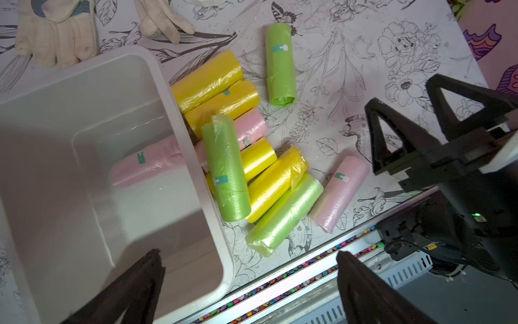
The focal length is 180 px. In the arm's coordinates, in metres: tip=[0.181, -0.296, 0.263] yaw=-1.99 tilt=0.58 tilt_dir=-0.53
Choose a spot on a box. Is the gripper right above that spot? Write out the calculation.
Box: at (55, 98)
Spot straight below the gripper: (242, 208)
Offset right in the picture ≈ -0.230 m
Offset up in the picture ≈ 0.134 m
Picture right, in the arm's axes = (cos(yaw), sin(yaw)) = (cos(-1.99), sin(-1.99)) = (-0.407, -0.913)
Picture up, in the arm's axes = (-sin(yaw), cos(yaw)) = (0.913, -0.407)
Move = offset right * picture right + offset up * picture up = -0.230 * (-0.407, -0.913) + 0.134 * (0.913, -0.407) = (0.216, 0.155) m
Target = tip + move = (0.181, -0.296) + (0.216, 0.155) = (0.397, -0.141) m
Length of the move = sqrt(0.216^2 + 0.155^2) = 0.266 m
Lined up (within 0.02 m)? 0.266 >= 0.02, so no
